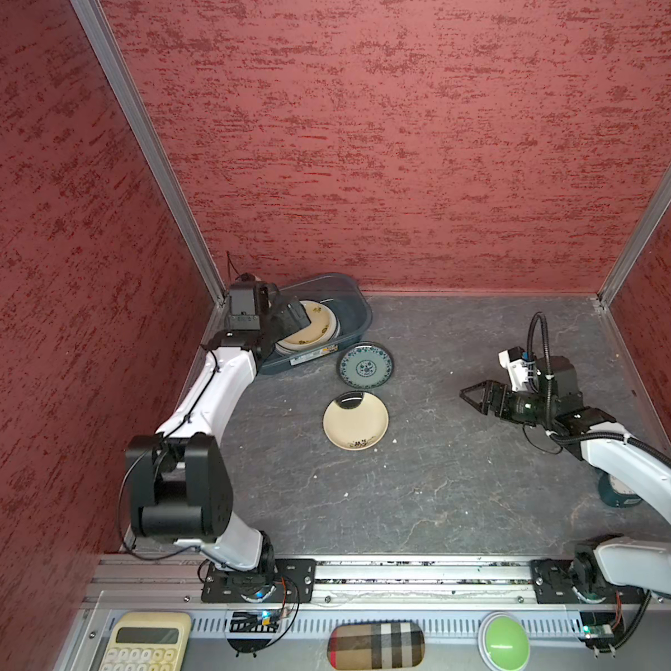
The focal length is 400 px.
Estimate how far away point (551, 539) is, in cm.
81.1
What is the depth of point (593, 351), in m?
1.119
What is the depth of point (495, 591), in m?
0.748
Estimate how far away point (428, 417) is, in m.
0.982
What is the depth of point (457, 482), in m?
0.882
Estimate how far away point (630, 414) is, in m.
0.999
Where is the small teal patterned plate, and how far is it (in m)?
(367, 365), 1.076 m
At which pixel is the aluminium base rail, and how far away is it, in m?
(444, 600), 0.735 m
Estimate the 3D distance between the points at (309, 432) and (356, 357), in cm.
23.9
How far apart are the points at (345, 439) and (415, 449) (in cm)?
16.2
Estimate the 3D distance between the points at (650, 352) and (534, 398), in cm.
55.0
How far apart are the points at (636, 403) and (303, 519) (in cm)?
86.1
